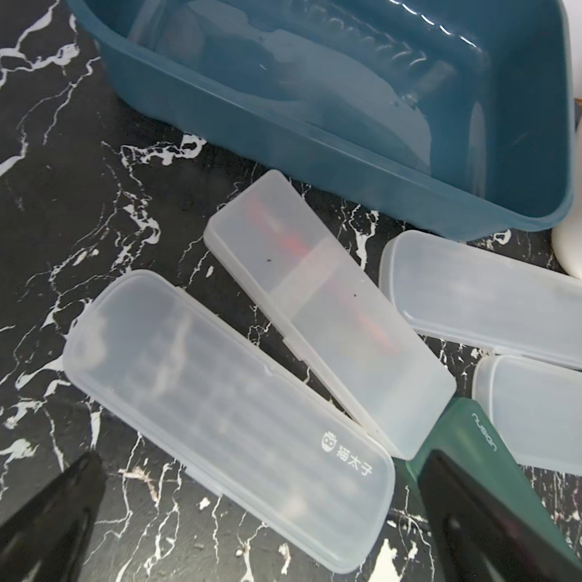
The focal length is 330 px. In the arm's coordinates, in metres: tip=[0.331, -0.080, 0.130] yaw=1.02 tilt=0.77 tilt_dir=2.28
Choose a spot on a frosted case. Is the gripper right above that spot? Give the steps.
Frosted case: pixel (228, 412)
Where the gripper would land: (214, 419)
Offset right in the image ≈ 0.009 m
Offset up in the image ≈ 0.003 m
Image right, in the arm's axes = (cos(yaw), sin(yaw)) = (cos(1.02), sin(1.02)) = (0.523, 0.852)
Image up, in the arm's axes = (-sin(yaw), cos(yaw)) = (-0.852, 0.523)
Move = offset right * image right + offset up * image up = 0.009 * (0.523, 0.852) + 0.003 * (-0.852, 0.523) = (0.002, 0.009) m
Goal = tip + move = (0.331, -0.080) + (0.002, 0.009) = (0.333, -0.071) m
Length of the move = sqrt(0.002^2 + 0.009^2) = 0.009 m
Lined up (within 0.02 m)? 0.009 < 0.02, so yes
